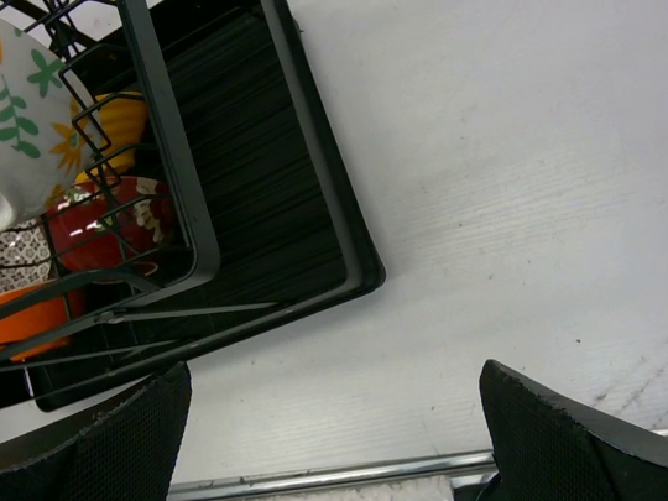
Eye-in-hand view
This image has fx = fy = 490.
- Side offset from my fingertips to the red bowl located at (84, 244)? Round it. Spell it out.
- twenty centimetres left
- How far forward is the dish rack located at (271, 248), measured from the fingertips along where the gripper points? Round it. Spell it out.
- twenty-five centimetres
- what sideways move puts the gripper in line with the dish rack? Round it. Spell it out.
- six centimetres left
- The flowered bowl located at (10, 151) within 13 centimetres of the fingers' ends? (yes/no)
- no
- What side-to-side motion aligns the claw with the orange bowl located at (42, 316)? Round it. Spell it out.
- twenty-six centimetres left
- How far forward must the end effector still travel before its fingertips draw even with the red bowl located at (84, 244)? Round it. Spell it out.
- twenty centimetres
